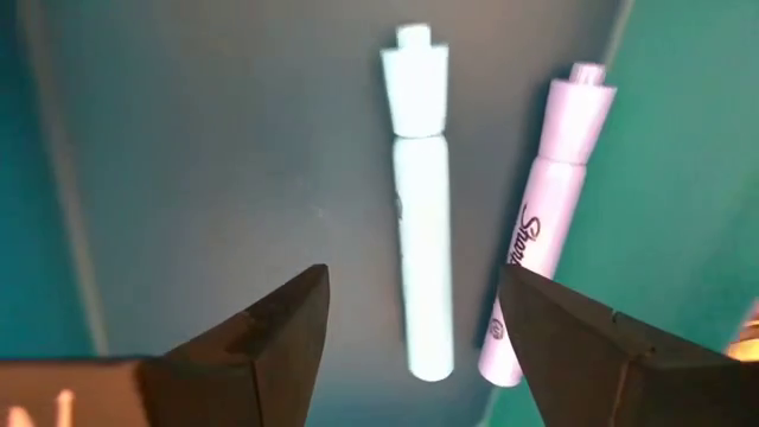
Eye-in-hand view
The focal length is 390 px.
How far should the hand move laterally to line up with the pink marker? Reply in plain English.
The sideways correction needed to align the end effector with the pink marker is 0.049 meters to the right.
Forward distance along the gripper's pointing direction, fingertips to the pink marker? Reply in plain English.
Depth-wise, along the approach, the pink marker lies in front of the fingers by 0.022 meters.
up or down in the cam view to aim at the pink marker
Reply in plain English.
In the camera picture, the jaws need to travel toward the pink marker by going up.
